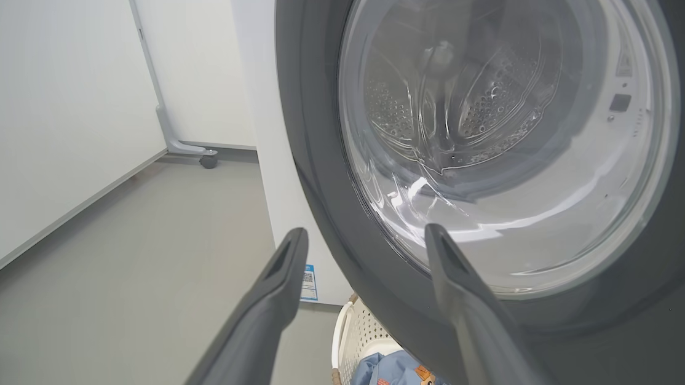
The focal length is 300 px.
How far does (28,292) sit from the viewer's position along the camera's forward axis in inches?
26.11

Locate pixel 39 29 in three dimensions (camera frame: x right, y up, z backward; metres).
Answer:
(-0.674, 0.362, -0.675)

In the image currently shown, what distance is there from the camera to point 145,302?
2.122ft

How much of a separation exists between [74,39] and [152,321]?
0.710m

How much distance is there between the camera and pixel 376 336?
0.536 metres

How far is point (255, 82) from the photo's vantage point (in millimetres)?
390

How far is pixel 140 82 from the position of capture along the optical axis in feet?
3.203

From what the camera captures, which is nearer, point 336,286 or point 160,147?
point 336,286

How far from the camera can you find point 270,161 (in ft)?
1.496

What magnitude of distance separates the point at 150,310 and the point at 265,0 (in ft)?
2.037

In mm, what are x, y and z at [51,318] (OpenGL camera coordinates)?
(-589, -254, -611)

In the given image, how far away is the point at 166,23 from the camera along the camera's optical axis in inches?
35.74

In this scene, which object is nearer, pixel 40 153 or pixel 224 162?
pixel 40 153

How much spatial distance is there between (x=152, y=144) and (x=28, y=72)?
40.7 cm

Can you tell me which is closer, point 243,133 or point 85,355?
point 85,355

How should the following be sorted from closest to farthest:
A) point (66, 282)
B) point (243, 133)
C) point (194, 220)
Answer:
point (66, 282) < point (194, 220) < point (243, 133)

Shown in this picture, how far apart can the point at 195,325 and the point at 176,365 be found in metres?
0.078

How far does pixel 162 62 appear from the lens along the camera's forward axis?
0.977 meters

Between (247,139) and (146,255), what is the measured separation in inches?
19.19

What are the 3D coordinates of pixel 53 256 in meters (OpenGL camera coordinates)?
(-0.712, -0.157, -0.755)

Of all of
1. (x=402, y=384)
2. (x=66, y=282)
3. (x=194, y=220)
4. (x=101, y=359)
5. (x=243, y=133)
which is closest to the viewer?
(x=402, y=384)

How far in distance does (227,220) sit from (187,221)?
0.108 metres

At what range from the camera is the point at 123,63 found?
2.976 ft
